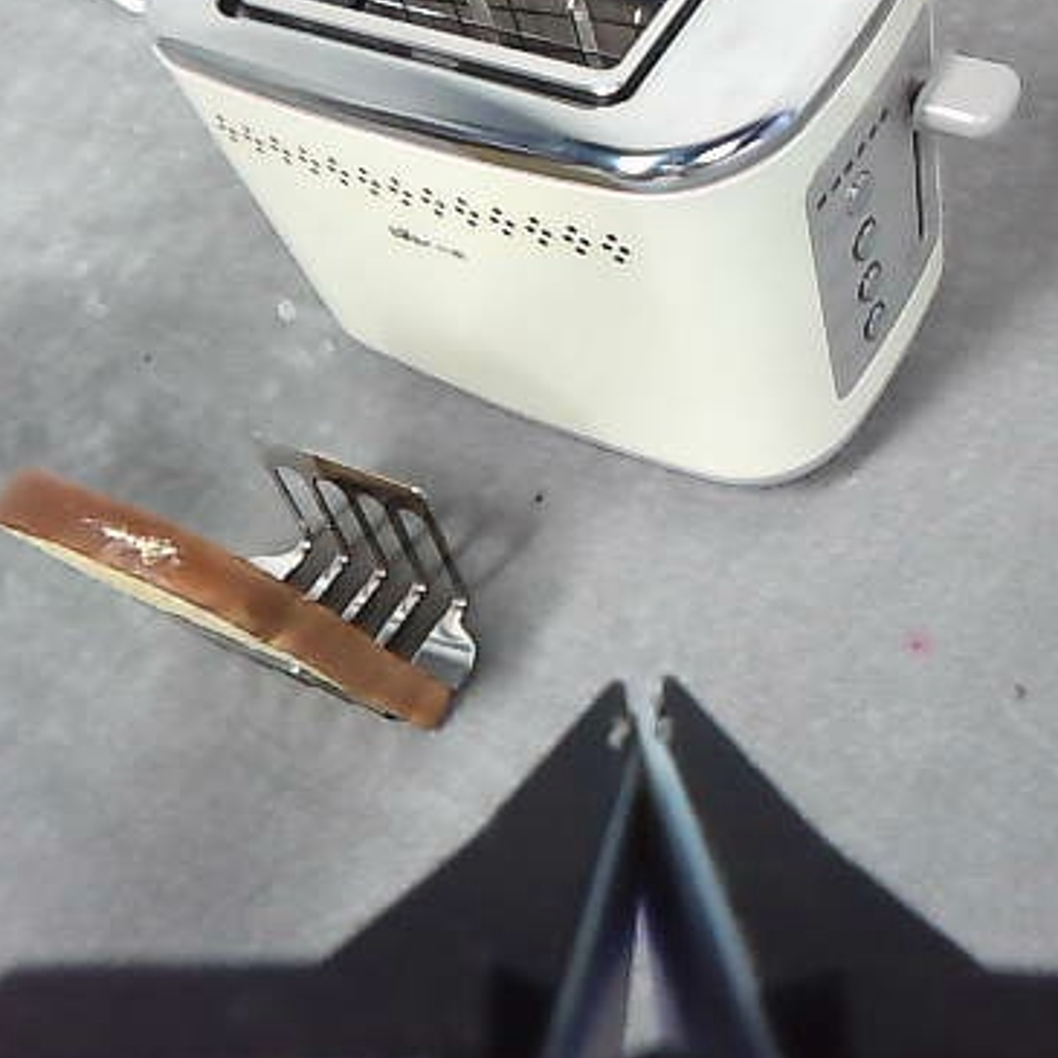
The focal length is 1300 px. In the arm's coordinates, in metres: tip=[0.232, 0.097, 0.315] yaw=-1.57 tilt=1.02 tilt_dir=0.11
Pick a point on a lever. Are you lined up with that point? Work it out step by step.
Lever: at (969, 97)
Going straight down, the gripper lands: below the image
Offset right in the image ≈ 0.073 m
Offset up in the image ≈ 0.274 m
Image right, in the arm's axes = (cos(yaw), sin(yaw)) = (cos(-1.57), sin(-1.57)) = (0.001, -1.000)
Image up, in the arm's axes = (-sin(yaw), cos(yaw)) = (1.000, 0.001)
Move = offset right × image right + offset up × image up = 0.073 × (0.001, -1.000) + 0.274 × (1.000, 0.001) = (0.274, -0.073) m
Goal = tip + move = (0.232, 0.097) + (0.274, -0.073) = (0.506, 0.024) m
Distance to move = √(0.274² + (-0.073)²) = 0.284 m
Lined up (within 0.02 m)? 0.284 ≥ 0.02, so no
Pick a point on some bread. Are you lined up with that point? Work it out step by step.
Bread: at (218, 586)
Going straight down, the gripper lands: below the image
Offset right in the image ≈ -0.149 m
Offset up in the image ≈ 0.138 m
Image right, in the arm's axes = (cos(yaw), sin(yaw)) = (cos(-1.57), sin(-1.57)) = (0.001, -1.000)
Image up, in the arm's axes = (-sin(yaw), cos(yaw)) = (1.000, 0.001)
Move = offset right × image right + offset up × image up = -0.149 × (0.001, -1.000) + 0.138 × (1.000, 0.001) = (0.138, 0.149) m
Goal = tip + move = (0.232, 0.097) + (0.138, 0.149) = (0.370, 0.246) m
Distance to move = √(0.138² + 0.149²) = 0.203 m
Lined up (within 0.02 m)? 0.203 ≥ 0.02, so no
